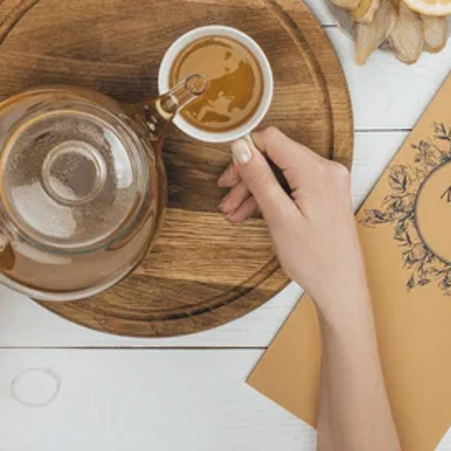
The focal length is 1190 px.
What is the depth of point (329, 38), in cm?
90.8
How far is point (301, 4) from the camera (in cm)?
88.9
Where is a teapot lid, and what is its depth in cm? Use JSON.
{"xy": [71, 175], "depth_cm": 76.6}
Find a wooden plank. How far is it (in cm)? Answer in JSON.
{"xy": [128, 70], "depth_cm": 89.0}
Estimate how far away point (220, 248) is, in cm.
89.3
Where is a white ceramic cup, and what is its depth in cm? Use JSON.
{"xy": [260, 65], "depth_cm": 86.9}
